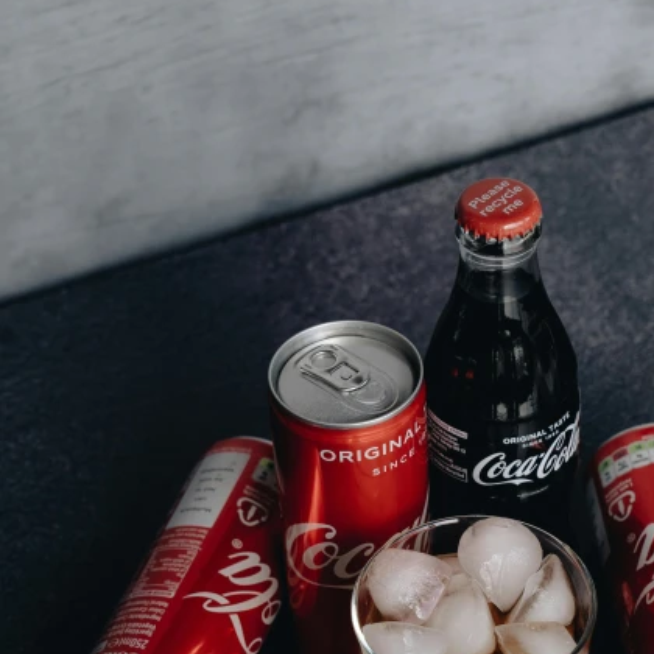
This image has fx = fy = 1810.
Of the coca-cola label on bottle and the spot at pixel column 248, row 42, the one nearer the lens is the coca-cola label on bottle.
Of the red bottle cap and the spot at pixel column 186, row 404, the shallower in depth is the red bottle cap.
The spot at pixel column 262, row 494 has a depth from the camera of 72.1 centimetres.
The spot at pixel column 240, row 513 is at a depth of 71.0 centimetres.
